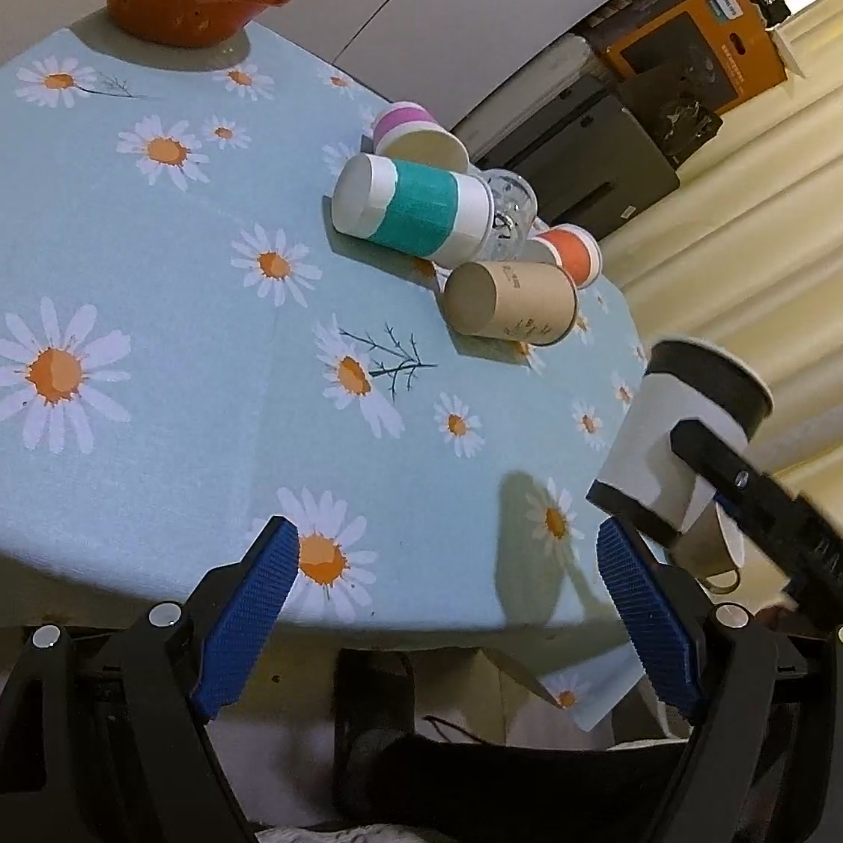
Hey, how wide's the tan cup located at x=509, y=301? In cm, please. 6cm
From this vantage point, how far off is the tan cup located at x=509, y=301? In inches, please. Depth: 12in.
